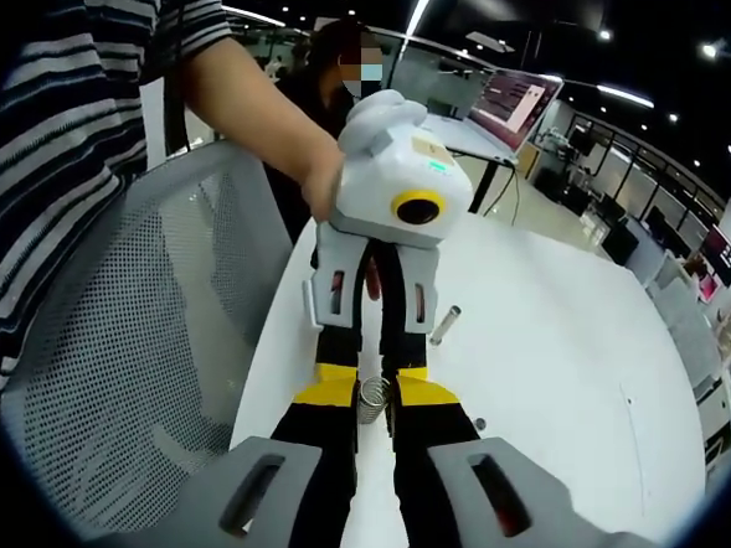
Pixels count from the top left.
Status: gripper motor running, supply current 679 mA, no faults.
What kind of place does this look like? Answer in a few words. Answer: An open office or lab
Depth-wise, pixel x=541, y=141 or the spring at x=372, y=397: which comes first? Answer: the spring at x=372, y=397
Where along the depth axis is pixel x=281, y=237, counting from the camera? Answer: 0.347 meters
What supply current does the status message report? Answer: The reported supply current is 679 mA.
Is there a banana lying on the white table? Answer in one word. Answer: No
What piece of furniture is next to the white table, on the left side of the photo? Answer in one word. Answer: Chair
